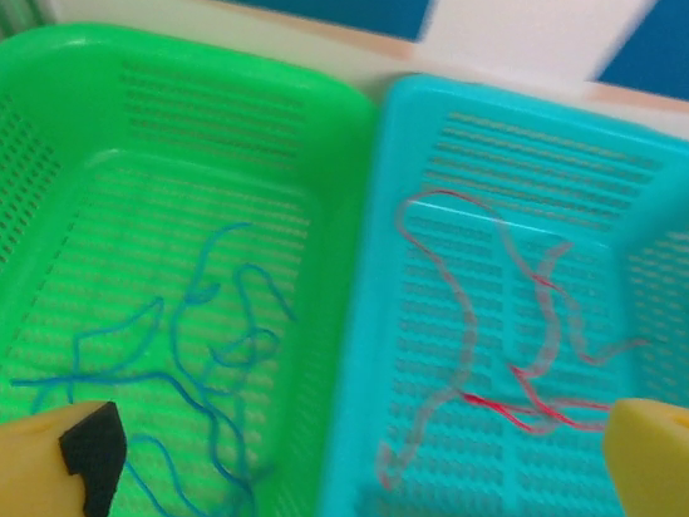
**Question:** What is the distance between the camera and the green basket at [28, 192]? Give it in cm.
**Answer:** That's 33.3 centimetres.

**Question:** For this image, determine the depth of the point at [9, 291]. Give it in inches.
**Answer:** 12.7 inches from the camera.

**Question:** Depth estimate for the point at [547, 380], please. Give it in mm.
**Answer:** Estimated at 356 millimetres.

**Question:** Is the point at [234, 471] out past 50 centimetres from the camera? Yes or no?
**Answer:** no

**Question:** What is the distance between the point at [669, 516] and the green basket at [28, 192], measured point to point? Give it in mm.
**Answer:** approx 377 millimetres

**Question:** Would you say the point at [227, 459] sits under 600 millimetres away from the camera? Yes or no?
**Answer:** yes

